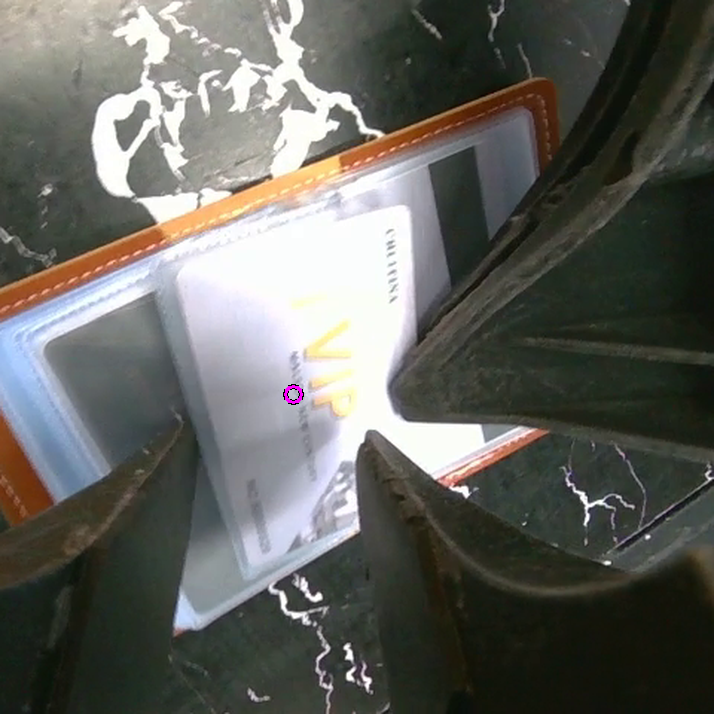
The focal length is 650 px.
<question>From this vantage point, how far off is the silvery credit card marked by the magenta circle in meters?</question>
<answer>0.153 meters from the camera.</answer>
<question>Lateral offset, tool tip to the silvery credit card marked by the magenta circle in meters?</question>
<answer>Estimate: 0.006 meters right.</answer>
